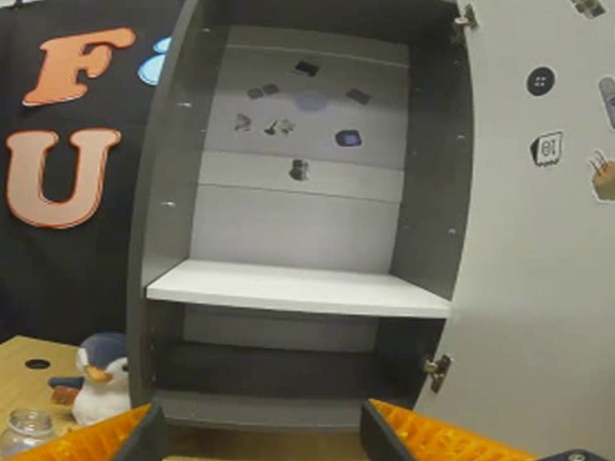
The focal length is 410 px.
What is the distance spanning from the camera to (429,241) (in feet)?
2.079

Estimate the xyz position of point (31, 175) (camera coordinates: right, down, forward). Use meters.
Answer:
(-0.744, -0.189, 0.888)

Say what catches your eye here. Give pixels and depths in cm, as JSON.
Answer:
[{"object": "penguin plush", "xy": [100, 385], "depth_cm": 49.1}, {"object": "open cabinet", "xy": [296, 292], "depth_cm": 54.8}]

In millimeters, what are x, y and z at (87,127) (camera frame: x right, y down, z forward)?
(-567, -321, 902)

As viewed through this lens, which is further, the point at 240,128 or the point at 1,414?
the point at 240,128

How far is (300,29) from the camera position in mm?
784

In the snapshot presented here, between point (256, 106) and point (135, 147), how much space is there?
36.5cm

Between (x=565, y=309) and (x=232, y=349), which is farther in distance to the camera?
(x=232, y=349)

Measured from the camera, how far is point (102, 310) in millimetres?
930

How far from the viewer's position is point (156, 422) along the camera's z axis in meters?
0.124

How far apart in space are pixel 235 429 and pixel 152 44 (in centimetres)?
105.3

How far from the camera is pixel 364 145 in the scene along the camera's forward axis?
794 millimetres

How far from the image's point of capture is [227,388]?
599mm

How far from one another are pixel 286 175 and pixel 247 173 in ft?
0.249

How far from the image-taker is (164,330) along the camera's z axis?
583 mm

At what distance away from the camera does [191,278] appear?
1.834 feet

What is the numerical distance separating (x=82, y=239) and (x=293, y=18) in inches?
31.32

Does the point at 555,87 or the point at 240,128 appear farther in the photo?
the point at 240,128
